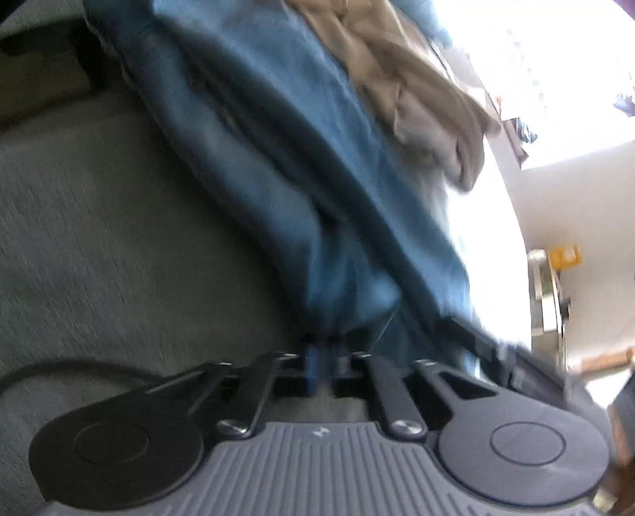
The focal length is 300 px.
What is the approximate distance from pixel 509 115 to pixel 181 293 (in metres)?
2.409

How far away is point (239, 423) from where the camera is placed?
2.46 inches

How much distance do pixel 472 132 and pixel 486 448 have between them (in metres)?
0.329

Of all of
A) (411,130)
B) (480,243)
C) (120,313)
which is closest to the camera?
(120,313)

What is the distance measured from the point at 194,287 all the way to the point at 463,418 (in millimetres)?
118

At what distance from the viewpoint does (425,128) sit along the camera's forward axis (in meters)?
0.266

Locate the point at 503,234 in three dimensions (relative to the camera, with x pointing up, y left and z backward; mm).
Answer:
(116, -553, -759)

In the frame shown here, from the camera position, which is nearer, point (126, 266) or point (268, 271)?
point (126, 266)

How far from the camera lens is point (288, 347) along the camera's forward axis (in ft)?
0.521

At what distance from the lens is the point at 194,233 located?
0.133 m

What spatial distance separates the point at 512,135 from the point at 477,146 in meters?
2.005

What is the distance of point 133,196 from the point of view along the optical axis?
11.3 cm

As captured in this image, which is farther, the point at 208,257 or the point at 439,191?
the point at 439,191

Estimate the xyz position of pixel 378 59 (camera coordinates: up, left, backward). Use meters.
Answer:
(0.258, -0.074, -0.288)

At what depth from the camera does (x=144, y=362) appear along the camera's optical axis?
0.105m

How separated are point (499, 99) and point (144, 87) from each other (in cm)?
238.3

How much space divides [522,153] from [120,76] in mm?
2380

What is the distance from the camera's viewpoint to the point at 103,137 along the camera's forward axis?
0.102 metres

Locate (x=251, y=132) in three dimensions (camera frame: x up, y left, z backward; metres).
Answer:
(0.070, 0.033, -0.135)

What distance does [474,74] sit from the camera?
4.727ft

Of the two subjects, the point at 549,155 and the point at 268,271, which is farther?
the point at 549,155

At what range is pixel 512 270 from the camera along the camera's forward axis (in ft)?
2.505

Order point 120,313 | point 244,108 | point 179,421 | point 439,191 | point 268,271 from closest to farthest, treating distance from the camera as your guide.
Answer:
1. point 179,421
2. point 120,313
3. point 244,108
4. point 268,271
5. point 439,191
